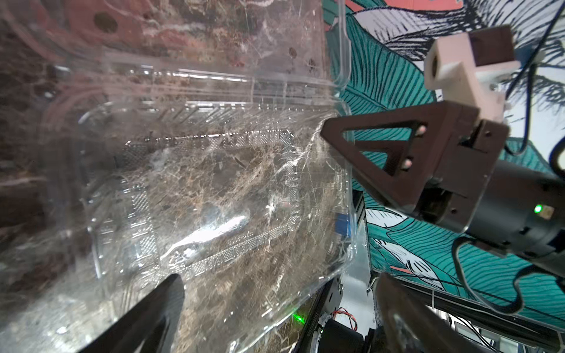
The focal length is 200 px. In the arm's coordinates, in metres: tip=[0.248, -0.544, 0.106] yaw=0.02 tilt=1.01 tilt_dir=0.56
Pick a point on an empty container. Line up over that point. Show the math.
Empty container: at (214, 183)
Going straight down, the gripper lands at: (184, 243)
Error right in the image ≈ 0.025 m
Error up in the image ≈ 0.040 m
Image right, in the arm's axes = (cos(yaw), sin(yaw)) = (cos(0.02), sin(0.02)) = (1.000, 0.020)
Image up, in the arm's axes = (-sin(yaw), cos(yaw)) = (-0.020, 1.000)
Move = error right × image right + error up × image up = 0.025 × (1.000, 0.020) + 0.040 × (-0.020, 1.000) = (0.024, 0.041) m
Goal = tip + move = (0.248, -0.544) + (0.024, 0.041) = (0.272, -0.503) m
Distance to move = √(0.024² + 0.041²) = 0.048 m
Lined up already (within 0.02 m)? 0.048 ≥ 0.02, so no
